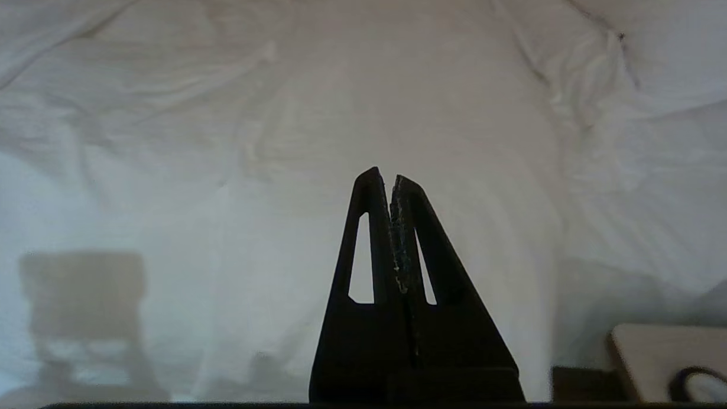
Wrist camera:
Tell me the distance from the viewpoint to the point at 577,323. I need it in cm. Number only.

46.8

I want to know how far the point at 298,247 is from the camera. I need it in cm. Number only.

35.2

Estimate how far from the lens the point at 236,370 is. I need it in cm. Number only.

36.8

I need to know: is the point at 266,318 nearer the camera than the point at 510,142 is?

yes

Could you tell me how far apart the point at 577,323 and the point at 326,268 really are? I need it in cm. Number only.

33.4

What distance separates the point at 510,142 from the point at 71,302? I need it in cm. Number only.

51.0

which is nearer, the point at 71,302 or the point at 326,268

point at 326,268

